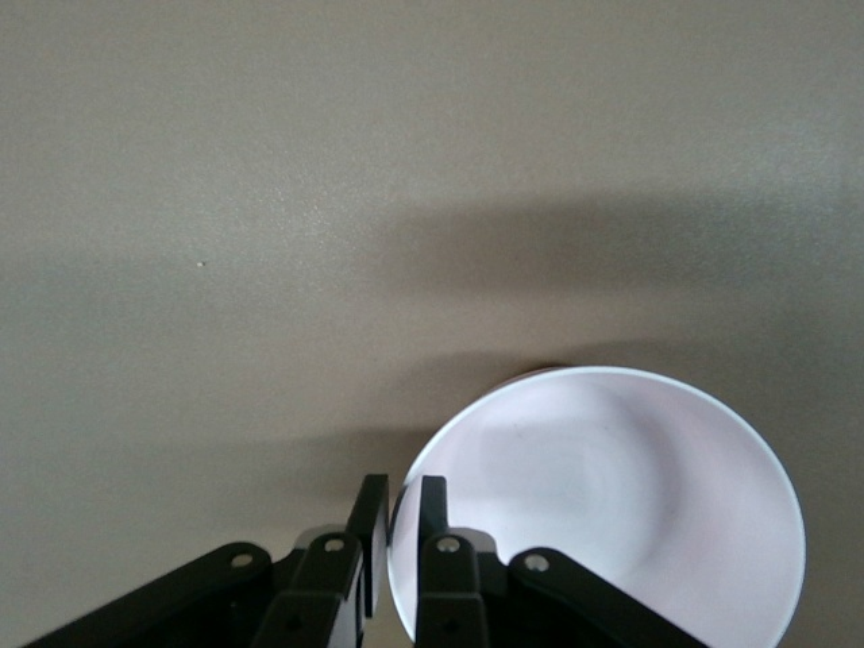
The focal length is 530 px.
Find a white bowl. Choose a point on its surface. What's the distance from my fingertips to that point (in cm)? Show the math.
Where the fingertips would meet: pixel (403, 527), depth ≈ 16.4 cm
White bowl: pixel (623, 469), depth ≈ 18.0 cm
Forward = object depth - fingertip depth = 18.0 - 16.4 = 1.6 cm
Right of the fingertips ≈ 7.5 cm
Down from the fingertips ≈ -1.4 cm
Total distance = √(forward² + right² + down²) = √(1.6² + 7.5² + (-1.4)²) = 7.8 cm
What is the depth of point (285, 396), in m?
0.193
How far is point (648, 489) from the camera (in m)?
0.179
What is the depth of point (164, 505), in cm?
20.3
